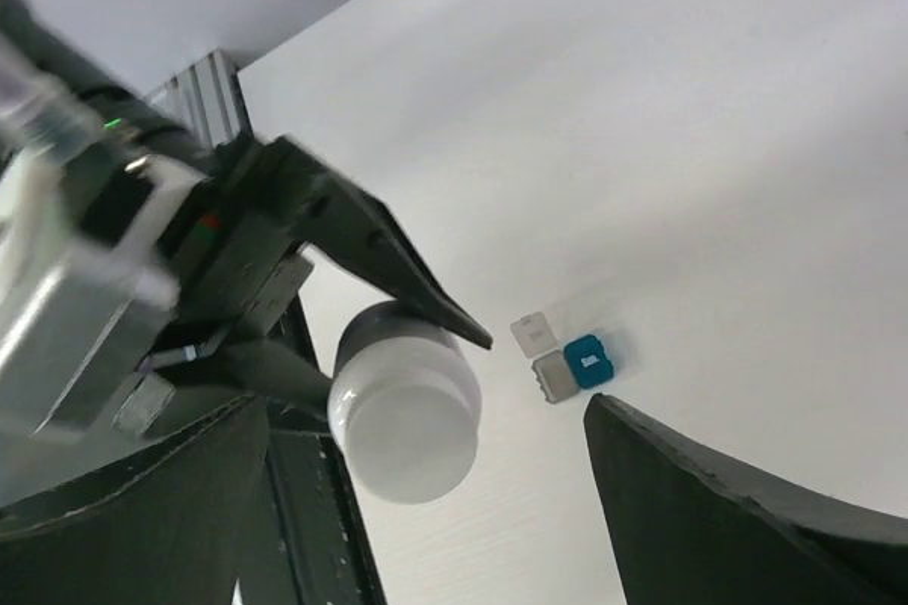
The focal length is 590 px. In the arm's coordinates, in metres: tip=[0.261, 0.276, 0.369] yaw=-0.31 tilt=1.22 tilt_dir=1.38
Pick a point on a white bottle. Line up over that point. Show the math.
White bottle: pixel (404, 397)
Where the gripper would land: (454, 422)
Error right in the picture ~ -0.013 m
Error up in the picture ~ 0.006 m
Picture right, in the arm's axes = (cos(yaw), sin(yaw)) = (cos(-0.31), sin(-0.31)) = (0.952, -0.305)
Picture up, in the arm's axes = (-sin(yaw), cos(yaw)) = (0.305, 0.952)
Move = error right * picture right + error up * picture up = -0.013 * (0.952, -0.305) + 0.006 * (0.305, 0.952) = (-0.011, 0.010) m
New position = tip + move = (0.261, 0.276) + (-0.011, 0.010) = (0.250, 0.286) m
Length of the move = sqrt((-0.011)**2 + 0.010**2) = 0.015 m
Lined up before the move (within 0.02 m)? 0.015 < 0.02, so yes
